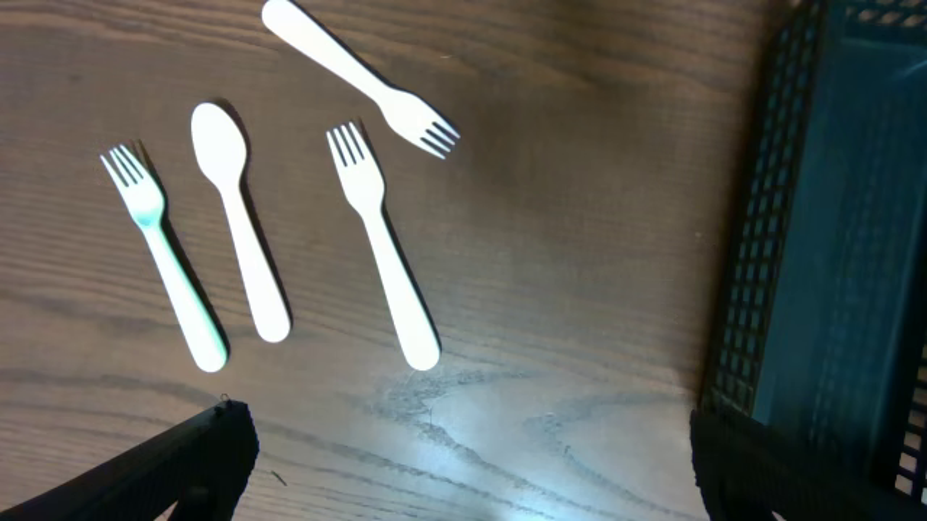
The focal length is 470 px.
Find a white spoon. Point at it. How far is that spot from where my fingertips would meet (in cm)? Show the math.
Where the fingertips would meet: at (461, 427), depth ≈ 9.5 cm
White spoon: at (220, 146), depth ≈ 31.0 cm
Forward = object depth - fingertip depth = 31.0 - 9.5 = 21.5 cm
Right of the fingertips ≈ -16.2 cm
Down from the fingertips ≈ -11.0 cm
Total distance = sqrt(forward^2 + right^2 + down^2) = sqrt(21.5^2 + (-16.2)^2 + (-11.0)^2) = 29.1 cm
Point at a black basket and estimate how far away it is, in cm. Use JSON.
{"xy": [816, 353], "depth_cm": 27.7}
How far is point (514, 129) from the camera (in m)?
0.298
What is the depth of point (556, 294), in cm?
29.5
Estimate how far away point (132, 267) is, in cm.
31.9
